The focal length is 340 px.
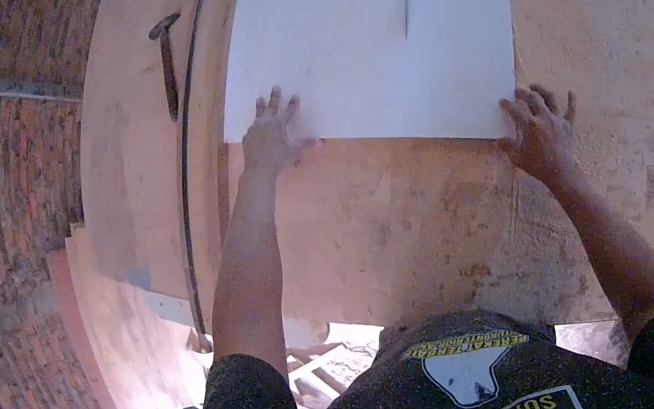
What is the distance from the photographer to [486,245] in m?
0.515

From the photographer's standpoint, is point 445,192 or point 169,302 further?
point 169,302

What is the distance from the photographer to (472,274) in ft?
1.731

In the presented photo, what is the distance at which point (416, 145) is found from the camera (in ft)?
1.755

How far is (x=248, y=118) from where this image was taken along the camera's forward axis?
0.608 meters

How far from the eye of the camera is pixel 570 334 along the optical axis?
1.060 m

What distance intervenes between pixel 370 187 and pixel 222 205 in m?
0.295

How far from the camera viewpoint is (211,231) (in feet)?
2.147

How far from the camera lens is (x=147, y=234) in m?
0.770

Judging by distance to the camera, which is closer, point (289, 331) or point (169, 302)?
point (289, 331)

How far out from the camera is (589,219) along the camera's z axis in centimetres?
33.9

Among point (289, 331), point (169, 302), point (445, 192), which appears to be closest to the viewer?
point (445, 192)

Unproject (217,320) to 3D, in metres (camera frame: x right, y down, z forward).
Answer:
(-0.131, 0.131, 0.356)

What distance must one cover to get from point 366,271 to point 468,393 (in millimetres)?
366

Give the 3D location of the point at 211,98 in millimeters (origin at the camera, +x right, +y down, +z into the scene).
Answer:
(-243, -210, 630)

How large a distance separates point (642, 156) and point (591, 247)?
0.261 metres

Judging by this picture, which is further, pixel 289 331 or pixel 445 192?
pixel 289 331

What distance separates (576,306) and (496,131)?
0.358 m

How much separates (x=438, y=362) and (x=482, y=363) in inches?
1.66

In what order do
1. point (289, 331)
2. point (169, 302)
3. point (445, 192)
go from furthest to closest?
point (169, 302), point (289, 331), point (445, 192)

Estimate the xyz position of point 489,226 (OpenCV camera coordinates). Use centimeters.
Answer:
(26.9, 3.7, 51.1)

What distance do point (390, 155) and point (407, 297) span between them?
25.2 cm

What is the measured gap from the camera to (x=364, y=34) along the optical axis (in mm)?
523
